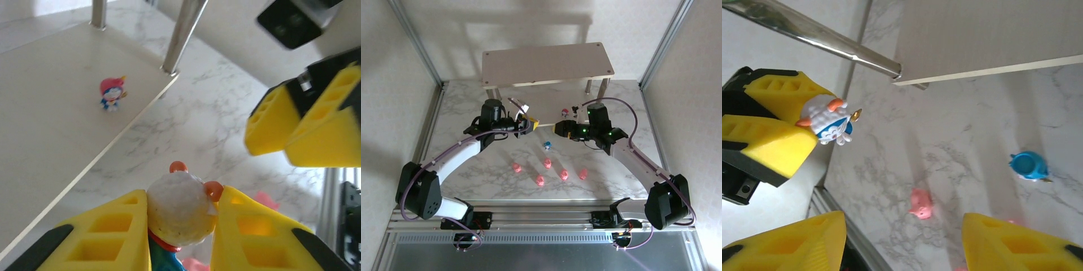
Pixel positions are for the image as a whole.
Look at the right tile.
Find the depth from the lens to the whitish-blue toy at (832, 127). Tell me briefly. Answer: It's 0.135 meters away.
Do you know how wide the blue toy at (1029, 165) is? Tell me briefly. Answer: Close to 0.036 meters.
